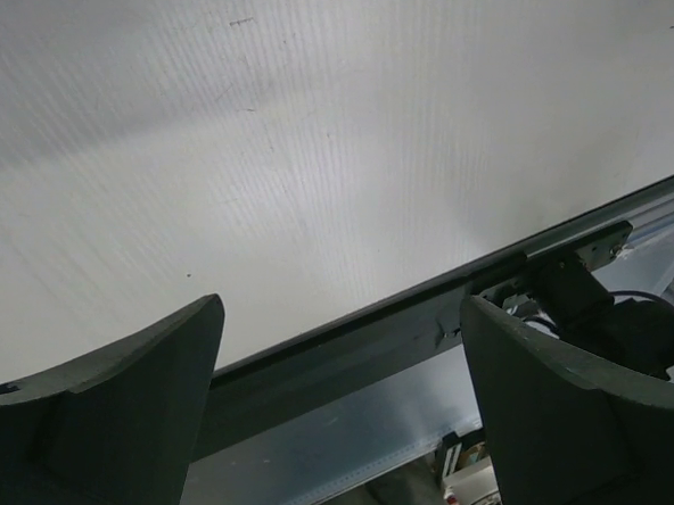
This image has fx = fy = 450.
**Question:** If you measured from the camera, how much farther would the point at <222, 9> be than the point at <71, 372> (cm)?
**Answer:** 10.5 cm

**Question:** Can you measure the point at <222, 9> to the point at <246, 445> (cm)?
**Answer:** 46.2 cm

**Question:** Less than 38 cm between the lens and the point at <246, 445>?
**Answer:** No

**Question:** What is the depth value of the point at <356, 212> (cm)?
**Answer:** 31.0 cm

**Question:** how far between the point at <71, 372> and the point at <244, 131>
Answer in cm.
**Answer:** 17.3 cm

